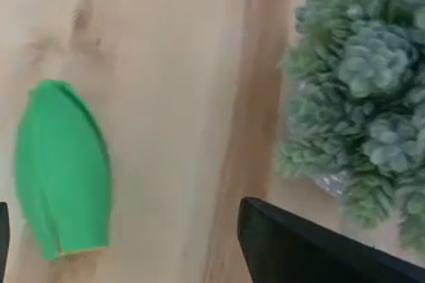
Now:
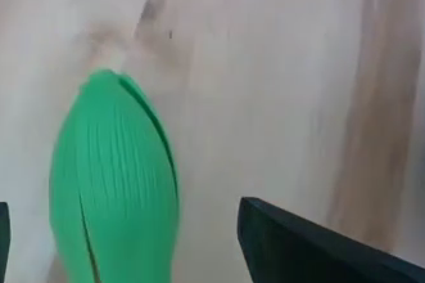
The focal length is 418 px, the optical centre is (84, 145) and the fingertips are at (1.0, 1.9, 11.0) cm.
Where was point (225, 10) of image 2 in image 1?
[140, 18]
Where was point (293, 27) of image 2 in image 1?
[192, 29]
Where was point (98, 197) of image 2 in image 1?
[52, 182]
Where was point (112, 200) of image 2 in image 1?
[63, 183]
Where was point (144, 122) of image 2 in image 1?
[83, 123]
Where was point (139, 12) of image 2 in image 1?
[71, 23]
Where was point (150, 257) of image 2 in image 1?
[92, 219]
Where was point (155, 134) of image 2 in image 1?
[91, 130]
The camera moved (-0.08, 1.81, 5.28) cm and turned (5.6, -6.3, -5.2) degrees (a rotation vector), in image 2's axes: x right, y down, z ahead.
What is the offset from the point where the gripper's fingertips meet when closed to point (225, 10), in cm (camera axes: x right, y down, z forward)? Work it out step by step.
Same point in image 1: (140, 18)
Lens distortion: small
Without the rotation = (140, 18) rotated by (-5.6, 6.3, 5.2) degrees = (195, 67)
Parallax in y = 67 − 10 = 57 px
Pixels from centre = 67 − 145 = -78 px
Depth = (focal length × move down − pixels from centre × move ahead) / parallax = (418 × 1.81 − (-78) × 5.28) / 57 = (756.58 − (-411.84)) / 57 = 1168.42 / 57 = 20.5 cm
Right of the camera = (x − centre x) × depth / focal length = (225 − 84) × 20.5 / 418 = 6.9 cm
Down from the camera = (y − centre y) × depth / focal length = (10 − 145) × 20.5 / 418 = -6.6 cm
From the fingertips = (right, down, depth) − fingertips = (6.9, -6.6, 20.5) − (1.0, 1.9, 11.0) = (5.9, -8.5, 9.5) cm
Between the fingers? no
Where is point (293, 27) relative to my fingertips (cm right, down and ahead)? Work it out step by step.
Same point in image 1: (192, 29)
Lens distortion: small
Without the rotation = (192, 29) rotated by (-5.6, 6.3, 5.2) degrees = (248, 81)
Parallax in y = 81 − 27 = 54 px
Pixels from centre = 81 − 145 = -64 px
Depth = (focal length × move down − pixels from centre × move ahead) / parallax = (418 × 1.81 − (-64) × 5.28) / 54 = (756.58 − (-337.92)) / 54 = 1094.5 / 54 = 20.3 cm
Right of the camera = (x − centre x) × depth / focal length = (293 − 84) × 20.3 / 418 = 10.2 cm
Down from the camera = (y − centre y) × depth / focal length = (27 − 145) × 20.3 / 418 = -5.7 cm
From the fingertips = (right, down, depth) − fingertips = (10.2, -5.7, 20.3) − (1.0, 1.9, 11.0) = (9.2, -7.6, 9.3) cm
Between the fingers? no
